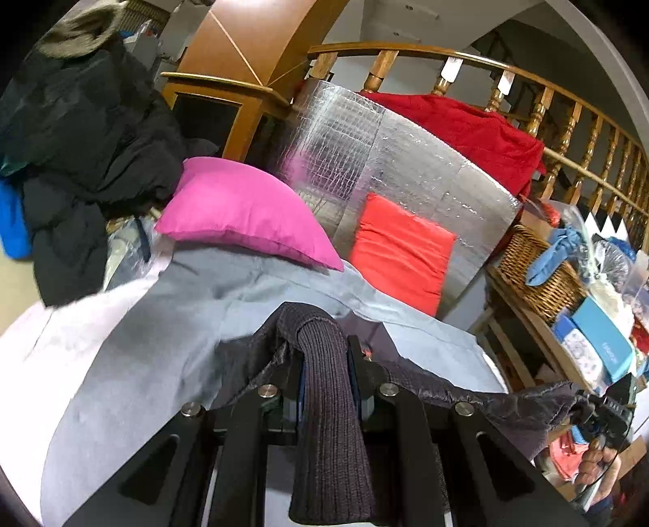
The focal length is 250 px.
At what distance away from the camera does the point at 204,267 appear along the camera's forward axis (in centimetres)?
45.7

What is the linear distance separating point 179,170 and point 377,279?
0.58 meters

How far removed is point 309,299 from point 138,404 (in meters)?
0.37

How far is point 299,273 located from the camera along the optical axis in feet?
1.71

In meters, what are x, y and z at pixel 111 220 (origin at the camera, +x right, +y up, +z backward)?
(-0.422, 0.113, -0.356)

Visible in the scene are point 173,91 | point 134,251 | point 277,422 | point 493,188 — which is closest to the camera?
point 277,422

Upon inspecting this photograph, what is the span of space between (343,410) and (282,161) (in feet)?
2.66

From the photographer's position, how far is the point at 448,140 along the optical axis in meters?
0.67

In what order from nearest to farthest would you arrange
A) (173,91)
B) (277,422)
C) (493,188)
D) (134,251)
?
1. (277,422)
2. (134,251)
3. (173,91)
4. (493,188)

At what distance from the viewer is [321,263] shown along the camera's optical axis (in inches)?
19.69

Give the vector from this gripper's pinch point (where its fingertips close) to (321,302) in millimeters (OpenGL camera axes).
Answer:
(-1, -17, -380)

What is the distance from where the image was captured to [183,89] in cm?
54.0

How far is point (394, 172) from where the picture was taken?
0.74 meters

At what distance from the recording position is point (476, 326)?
1039 mm

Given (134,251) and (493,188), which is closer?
(134,251)

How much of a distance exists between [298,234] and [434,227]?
53.3 centimetres

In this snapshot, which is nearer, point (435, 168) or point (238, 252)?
point (238, 252)

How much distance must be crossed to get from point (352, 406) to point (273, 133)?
0.82m

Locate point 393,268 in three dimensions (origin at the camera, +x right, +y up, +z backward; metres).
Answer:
(0.211, 0.026, -0.717)

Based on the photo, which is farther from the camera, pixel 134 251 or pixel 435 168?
pixel 435 168

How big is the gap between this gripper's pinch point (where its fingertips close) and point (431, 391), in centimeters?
8.3

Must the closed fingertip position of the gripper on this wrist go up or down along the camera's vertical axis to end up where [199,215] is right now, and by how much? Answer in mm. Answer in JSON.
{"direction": "up", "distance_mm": 134}

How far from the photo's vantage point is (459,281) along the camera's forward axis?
0.89 meters

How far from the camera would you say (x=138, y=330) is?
0.30 meters

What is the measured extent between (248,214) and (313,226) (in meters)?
0.15

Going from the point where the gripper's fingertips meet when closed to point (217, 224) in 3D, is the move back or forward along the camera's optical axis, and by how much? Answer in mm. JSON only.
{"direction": "forward", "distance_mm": 245}

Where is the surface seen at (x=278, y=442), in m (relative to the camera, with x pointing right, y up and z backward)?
(-0.014, -0.052, -0.066)
